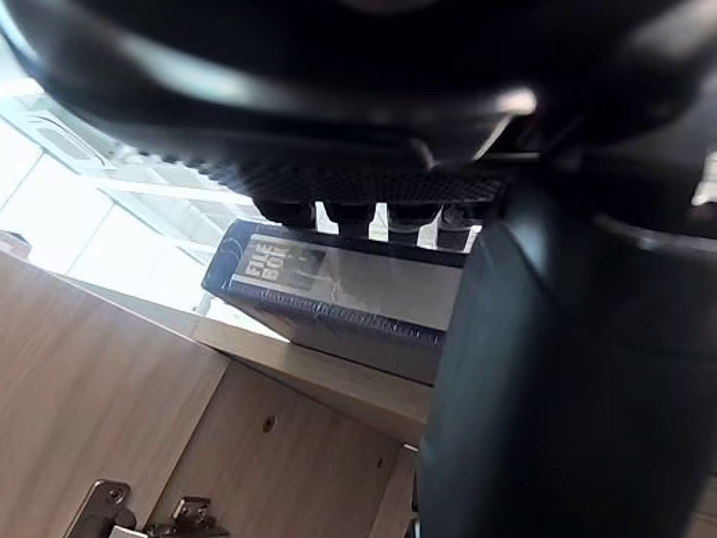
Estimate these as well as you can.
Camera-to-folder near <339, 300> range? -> 130 millimeters
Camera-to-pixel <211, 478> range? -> 242 millimeters
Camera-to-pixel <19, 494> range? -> 172 millimeters
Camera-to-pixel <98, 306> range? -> 193 millimeters
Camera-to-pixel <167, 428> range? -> 217 millimeters
